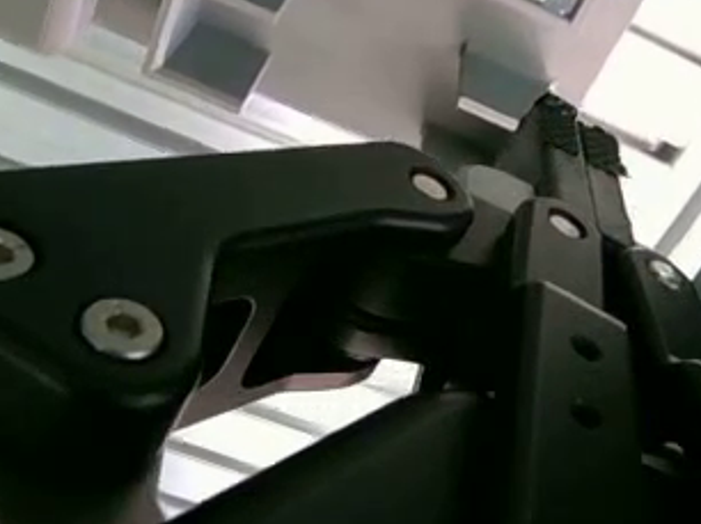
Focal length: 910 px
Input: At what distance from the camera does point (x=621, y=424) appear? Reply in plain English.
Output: Looking through the camera, point (x=621, y=424) is about 83 mm away.
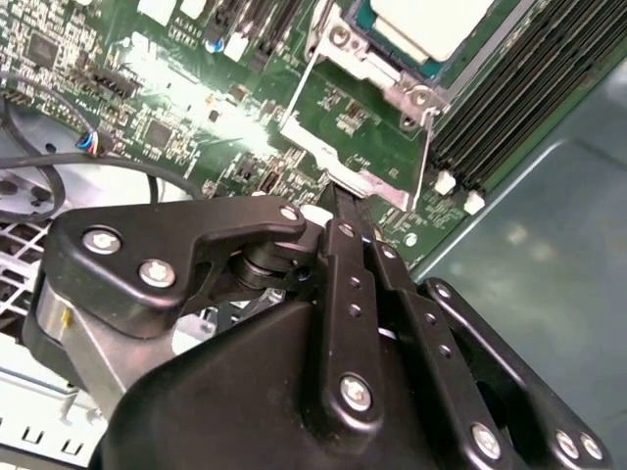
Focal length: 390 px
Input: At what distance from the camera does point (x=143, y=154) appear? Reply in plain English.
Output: Looking through the camera, point (x=143, y=154) is about 199 mm away.
